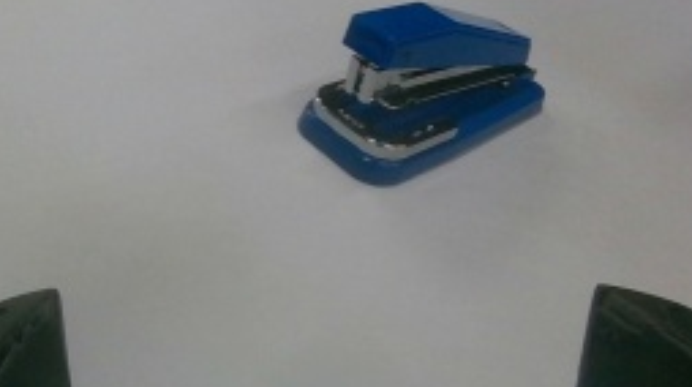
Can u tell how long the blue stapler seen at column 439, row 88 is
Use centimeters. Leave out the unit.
10.6

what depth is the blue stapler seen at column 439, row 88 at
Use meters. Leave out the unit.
0.256

